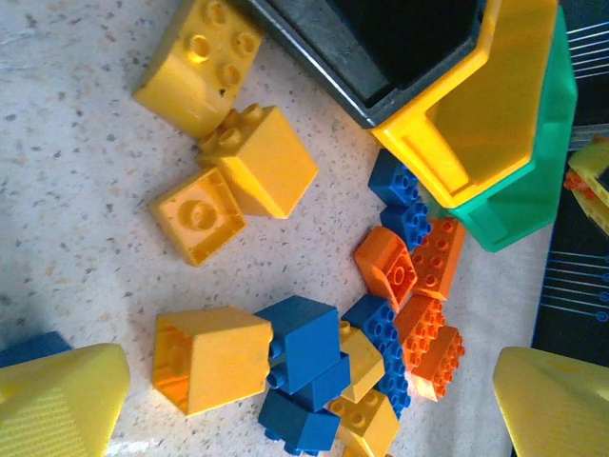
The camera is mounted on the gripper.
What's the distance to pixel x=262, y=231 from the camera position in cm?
19.7
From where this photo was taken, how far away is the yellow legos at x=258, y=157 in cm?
15.2
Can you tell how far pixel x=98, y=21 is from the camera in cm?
13.4
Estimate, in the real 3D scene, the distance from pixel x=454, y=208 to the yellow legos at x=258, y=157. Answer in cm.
19.8
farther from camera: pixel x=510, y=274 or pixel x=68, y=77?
pixel x=510, y=274
